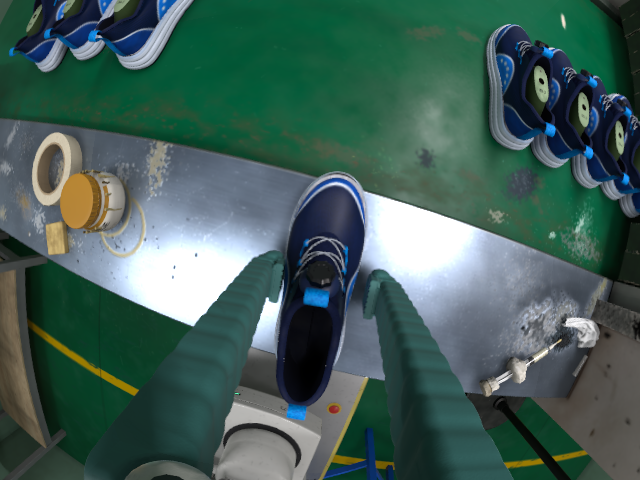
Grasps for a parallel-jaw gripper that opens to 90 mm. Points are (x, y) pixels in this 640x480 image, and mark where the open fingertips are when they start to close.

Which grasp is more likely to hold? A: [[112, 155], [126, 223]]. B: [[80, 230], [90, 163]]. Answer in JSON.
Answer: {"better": "B", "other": "misses"}

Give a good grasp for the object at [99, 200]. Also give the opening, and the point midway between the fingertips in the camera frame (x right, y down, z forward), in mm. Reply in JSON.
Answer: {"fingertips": [[92, 236], [96, 167]], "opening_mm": 90, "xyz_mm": [-291, -49, 303]}

